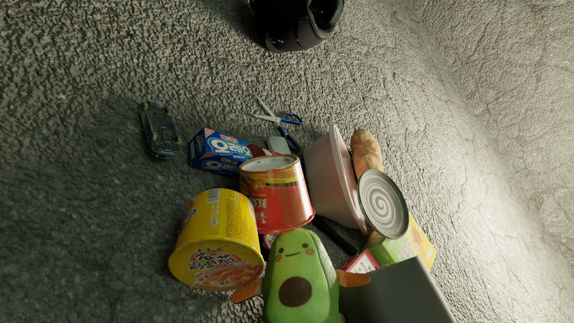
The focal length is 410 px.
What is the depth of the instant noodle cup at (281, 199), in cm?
73.4
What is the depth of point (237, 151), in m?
0.771
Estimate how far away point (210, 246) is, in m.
0.579
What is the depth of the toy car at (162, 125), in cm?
71.2
